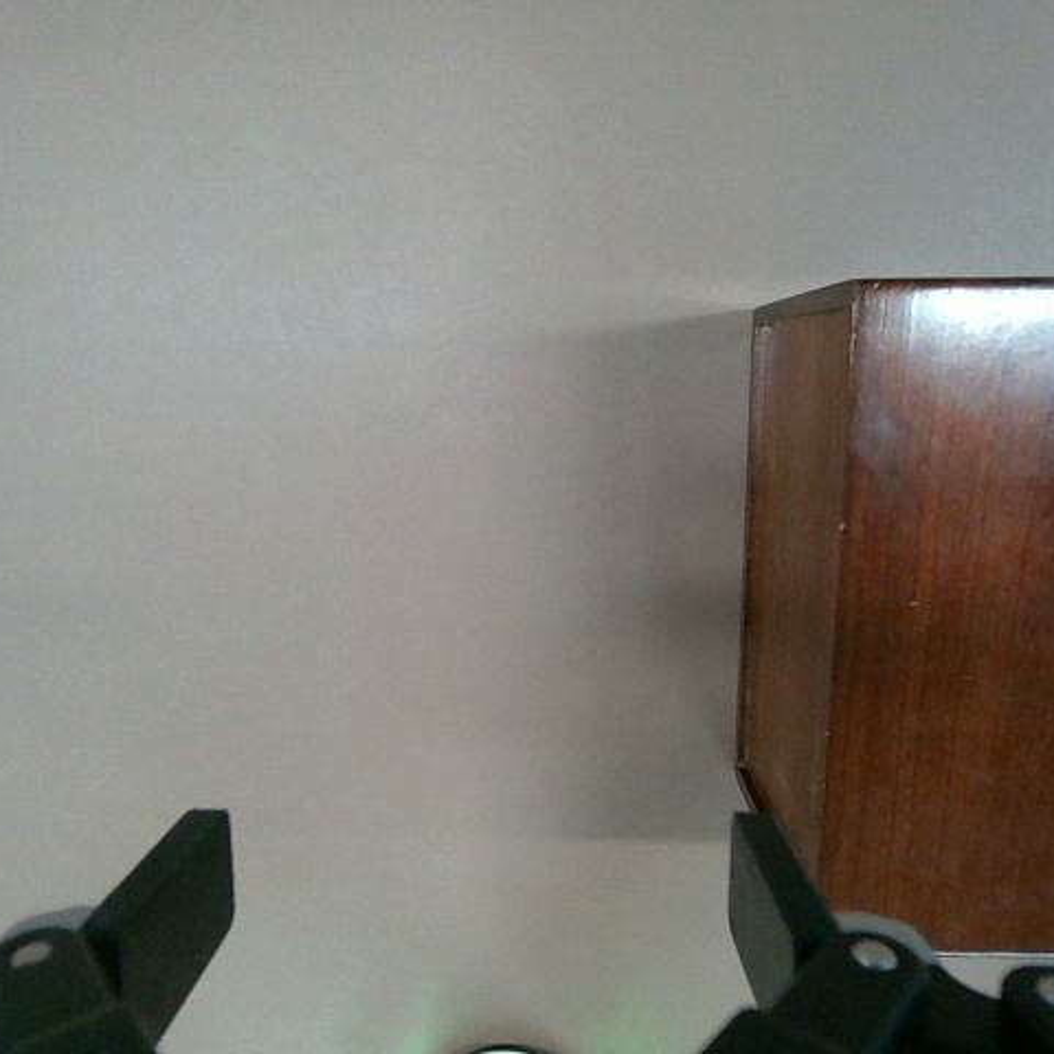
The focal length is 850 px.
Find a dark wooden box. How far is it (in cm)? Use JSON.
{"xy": [982, 736], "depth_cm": 42.0}
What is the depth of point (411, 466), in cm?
61.8
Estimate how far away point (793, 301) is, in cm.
48.5
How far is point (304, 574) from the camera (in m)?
0.636
